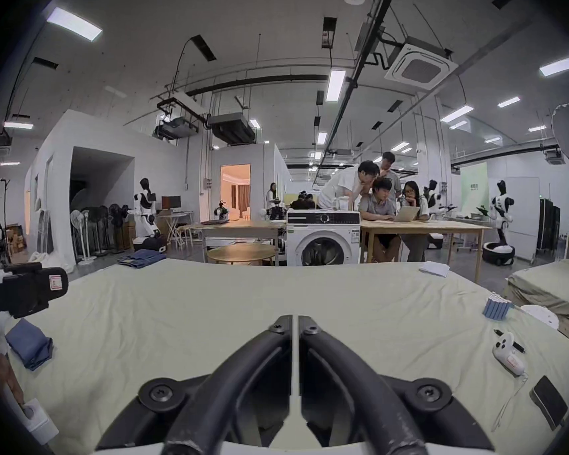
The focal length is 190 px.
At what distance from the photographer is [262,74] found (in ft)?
13.989

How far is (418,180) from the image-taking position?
543.8 centimetres

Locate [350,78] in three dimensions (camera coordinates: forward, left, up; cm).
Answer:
(303.0, -132.9, 315.7)

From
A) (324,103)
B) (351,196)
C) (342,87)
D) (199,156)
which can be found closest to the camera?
(351,196)

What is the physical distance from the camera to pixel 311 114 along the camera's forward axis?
7347 millimetres

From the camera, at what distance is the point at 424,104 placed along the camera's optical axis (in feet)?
14.991

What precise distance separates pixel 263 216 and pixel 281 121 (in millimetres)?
6894

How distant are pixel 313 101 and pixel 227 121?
12.604 ft

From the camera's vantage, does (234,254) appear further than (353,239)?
Yes

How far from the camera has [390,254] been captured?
1.992 m

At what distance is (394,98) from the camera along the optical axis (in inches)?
208.60

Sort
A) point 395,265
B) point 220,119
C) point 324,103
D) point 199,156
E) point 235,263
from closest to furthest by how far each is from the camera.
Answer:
point 395,265, point 235,263, point 220,119, point 199,156, point 324,103

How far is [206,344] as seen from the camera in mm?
368

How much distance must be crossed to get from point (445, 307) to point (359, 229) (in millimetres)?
1008

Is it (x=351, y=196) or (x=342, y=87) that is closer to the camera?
(x=351, y=196)

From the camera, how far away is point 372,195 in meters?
2.155

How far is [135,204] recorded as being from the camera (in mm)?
2949

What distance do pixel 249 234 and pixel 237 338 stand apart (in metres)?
1.233

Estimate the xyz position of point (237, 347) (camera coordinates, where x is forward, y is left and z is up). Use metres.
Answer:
(0.369, 0.111, -0.273)

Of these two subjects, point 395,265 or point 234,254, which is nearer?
point 395,265

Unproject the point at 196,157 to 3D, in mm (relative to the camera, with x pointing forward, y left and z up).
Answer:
(5650, 2957, 2349)

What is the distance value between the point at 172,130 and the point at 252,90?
3.123m

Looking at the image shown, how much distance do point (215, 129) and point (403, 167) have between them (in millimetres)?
7550
